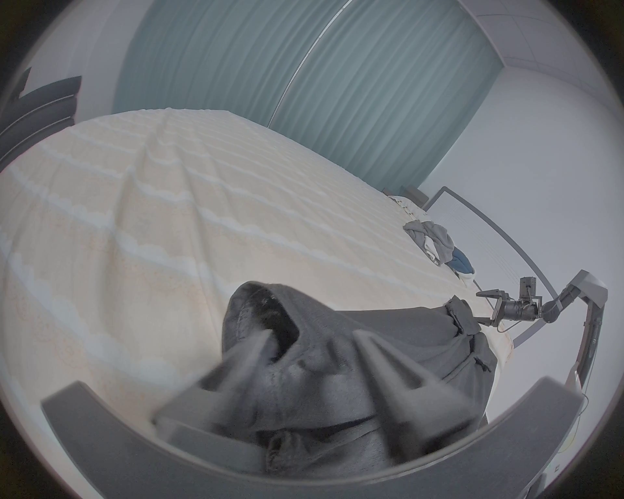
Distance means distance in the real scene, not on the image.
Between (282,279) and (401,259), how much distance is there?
33.0 cm

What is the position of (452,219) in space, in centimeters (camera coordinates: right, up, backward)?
(129.7, 27.7, -125.2)

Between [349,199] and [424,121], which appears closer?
[349,199]

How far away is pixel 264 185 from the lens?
27.4 cm

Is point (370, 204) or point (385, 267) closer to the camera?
point (385, 267)

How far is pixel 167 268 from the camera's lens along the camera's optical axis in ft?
0.327

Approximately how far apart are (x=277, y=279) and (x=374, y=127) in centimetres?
166.8

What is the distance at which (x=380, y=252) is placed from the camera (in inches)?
12.90

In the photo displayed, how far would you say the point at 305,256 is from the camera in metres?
0.195

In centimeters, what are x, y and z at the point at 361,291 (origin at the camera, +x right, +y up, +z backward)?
(6.3, -5.2, -20.3)

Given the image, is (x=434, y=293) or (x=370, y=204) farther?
(x=370, y=204)

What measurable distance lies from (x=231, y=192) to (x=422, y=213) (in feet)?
4.555

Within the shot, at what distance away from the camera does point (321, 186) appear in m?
0.449

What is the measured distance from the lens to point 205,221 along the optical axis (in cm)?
15.0

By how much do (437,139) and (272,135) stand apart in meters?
1.722

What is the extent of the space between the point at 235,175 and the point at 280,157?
0.900ft

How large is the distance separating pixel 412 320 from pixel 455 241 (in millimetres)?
1488

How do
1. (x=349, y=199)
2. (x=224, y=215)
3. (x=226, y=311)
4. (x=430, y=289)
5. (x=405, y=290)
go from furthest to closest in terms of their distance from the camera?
(x=349, y=199) > (x=430, y=289) > (x=405, y=290) > (x=224, y=215) > (x=226, y=311)

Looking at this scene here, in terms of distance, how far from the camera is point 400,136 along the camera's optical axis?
1.301 m

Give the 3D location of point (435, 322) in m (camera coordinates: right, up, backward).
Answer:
(0.183, -0.107, -0.201)

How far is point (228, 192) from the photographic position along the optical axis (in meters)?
0.204

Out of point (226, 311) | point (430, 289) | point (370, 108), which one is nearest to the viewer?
point (226, 311)

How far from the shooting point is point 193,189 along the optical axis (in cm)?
17.2
